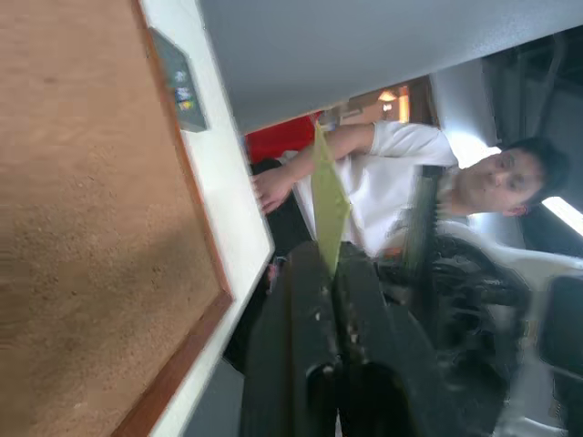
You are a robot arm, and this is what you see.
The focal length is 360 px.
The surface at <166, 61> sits 13 inches from the camera.
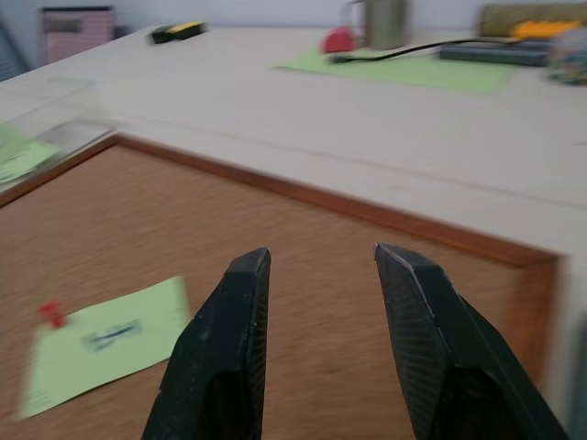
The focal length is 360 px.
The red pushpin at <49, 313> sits 8 inches from the camera.
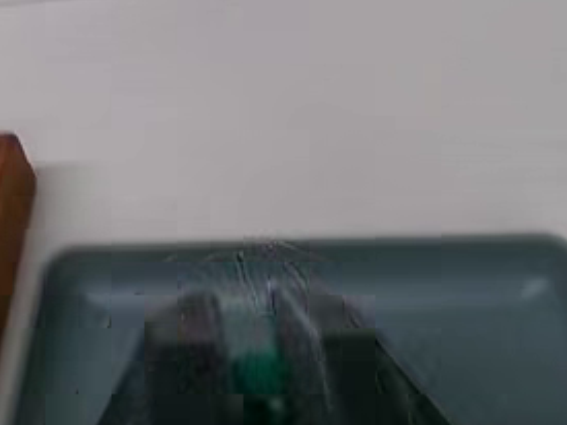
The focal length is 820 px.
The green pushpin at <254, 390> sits 4 inches from the camera.
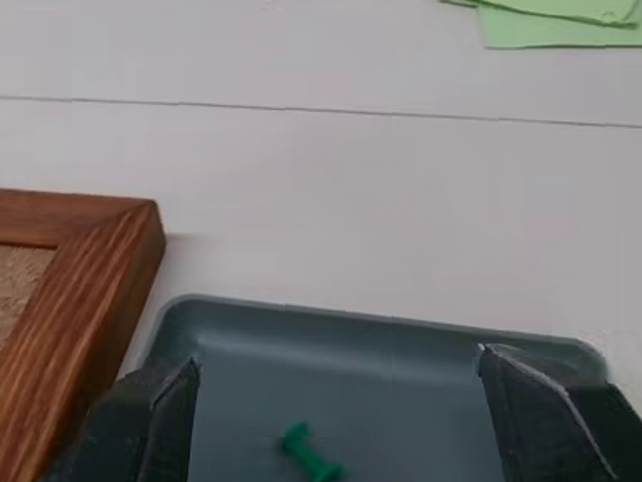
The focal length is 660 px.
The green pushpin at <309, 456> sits 5 inches from the camera.
